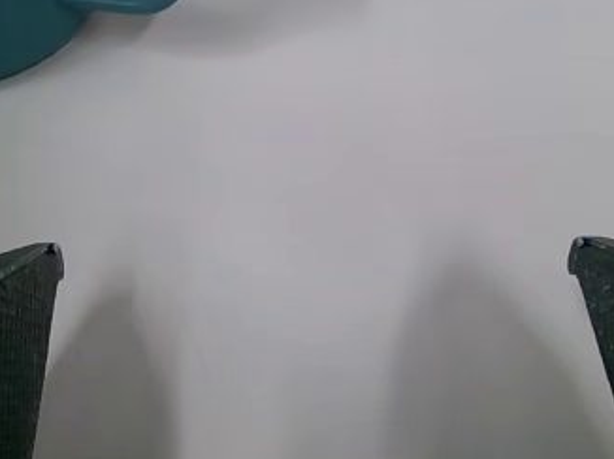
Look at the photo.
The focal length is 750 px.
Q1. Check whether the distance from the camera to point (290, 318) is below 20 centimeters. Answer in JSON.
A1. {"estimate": true}

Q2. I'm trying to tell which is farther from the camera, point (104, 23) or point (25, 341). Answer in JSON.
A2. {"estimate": "point (104, 23)"}

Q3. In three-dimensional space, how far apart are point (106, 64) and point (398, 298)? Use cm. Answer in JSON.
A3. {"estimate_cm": 8.8}

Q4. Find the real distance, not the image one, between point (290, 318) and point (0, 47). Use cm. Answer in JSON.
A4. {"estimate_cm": 8.3}

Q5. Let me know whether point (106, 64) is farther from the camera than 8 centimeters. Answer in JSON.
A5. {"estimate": true}

